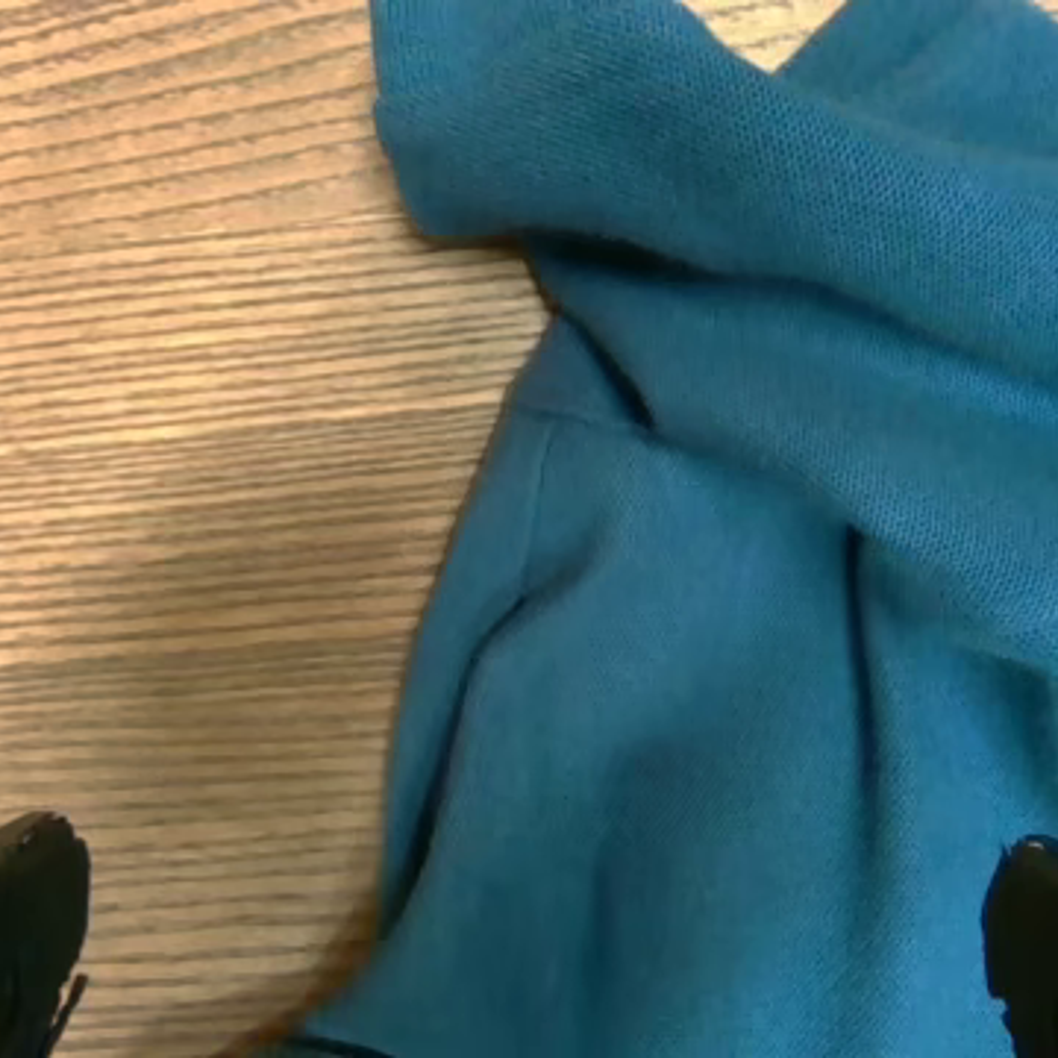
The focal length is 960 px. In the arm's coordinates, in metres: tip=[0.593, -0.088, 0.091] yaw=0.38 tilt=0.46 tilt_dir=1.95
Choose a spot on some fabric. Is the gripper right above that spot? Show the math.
Fabric: pixel (968, 548)
Where the gripper would land: (536, 723)
Offset right in the image ≈ 0.064 m
Offset up in the image ≈ 0.031 m
Image right, in the arm's axes = (cos(yaw), sin(yaw)) = (cos(0.38), sin(0.38)) = (0.929, 0.371)
Image up, in the arm's axes = (-sin(yaw), cos(yaw)) = (-0.371, 0.929)
Move = offset right × image right + offset up × image up = 0.064 × (0.929, 0.371) + 0.031 × (-0.371, 0.929) = (0.048, 0.053) m
Goal = tip + move = (0.593, -0.088) + (0.048, 0.053) = (0.641, -0.035) m
Length of the move = √(0.048² + 0.053²) = 0.072 m
Lined up (within 0.02 m)? 0.072 ≥ 0.02, so no
